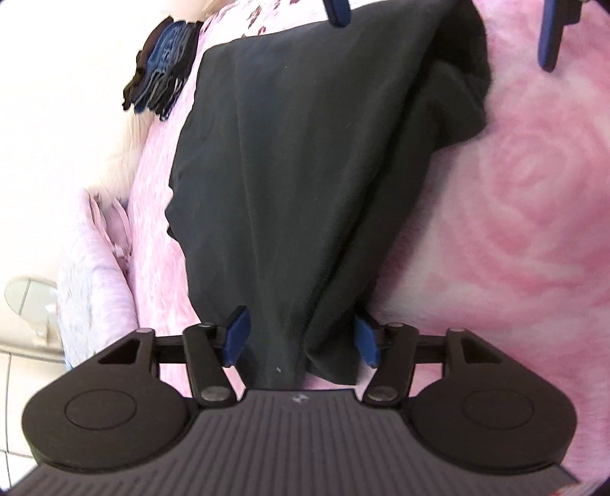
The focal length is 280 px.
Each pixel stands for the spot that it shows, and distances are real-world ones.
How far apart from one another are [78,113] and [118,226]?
0.609 metres

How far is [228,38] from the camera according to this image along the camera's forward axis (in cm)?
42.5

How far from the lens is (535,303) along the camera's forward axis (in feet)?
0.274

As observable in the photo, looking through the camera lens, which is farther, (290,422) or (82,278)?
(82,278)

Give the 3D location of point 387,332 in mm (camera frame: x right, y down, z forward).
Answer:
(31, 30, 103)

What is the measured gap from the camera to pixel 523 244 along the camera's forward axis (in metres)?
0.090

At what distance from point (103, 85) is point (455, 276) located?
4.558ft

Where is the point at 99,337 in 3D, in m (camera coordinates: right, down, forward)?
(-0.566, 0.231, 0.611)

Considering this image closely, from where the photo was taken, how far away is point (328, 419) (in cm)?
5.4

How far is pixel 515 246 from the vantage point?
0.093m

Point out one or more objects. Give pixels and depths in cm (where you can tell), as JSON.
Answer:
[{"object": "folded black garment", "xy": [317, 171]}, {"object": "pink rose-patterned bed", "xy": [515, 229], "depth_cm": 9.3}]

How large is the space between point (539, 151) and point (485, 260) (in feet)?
0.178

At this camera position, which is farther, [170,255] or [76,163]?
[76,163]

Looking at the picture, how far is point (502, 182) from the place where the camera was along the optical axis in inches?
3.84

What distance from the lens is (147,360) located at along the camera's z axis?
0.240 ft

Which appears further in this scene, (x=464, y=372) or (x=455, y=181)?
(x=455, y=181)

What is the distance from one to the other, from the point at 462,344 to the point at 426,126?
0.092 m

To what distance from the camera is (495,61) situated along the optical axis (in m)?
0.093
